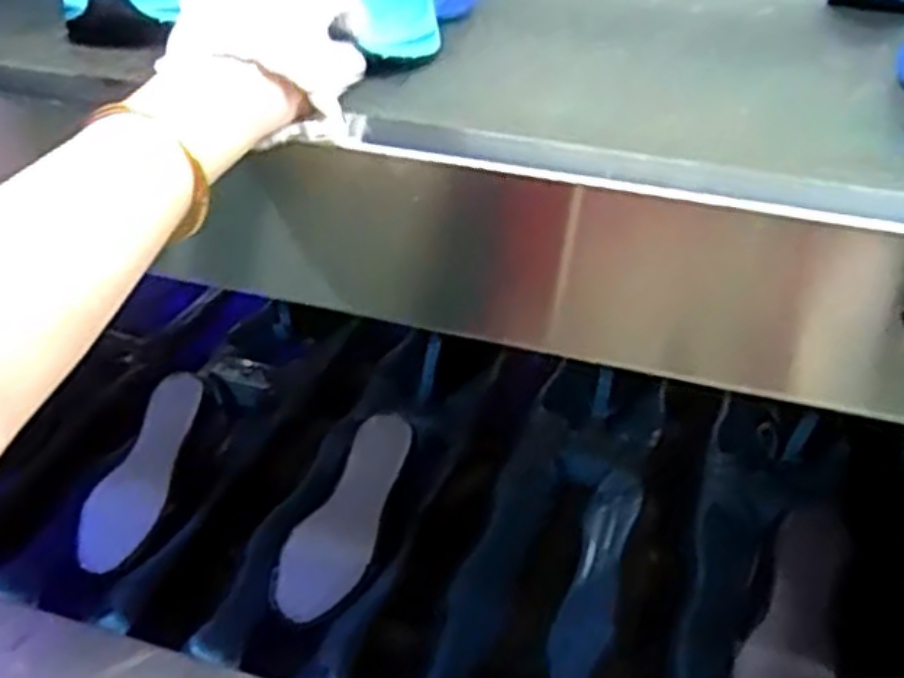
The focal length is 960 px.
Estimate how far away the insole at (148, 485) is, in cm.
89.4
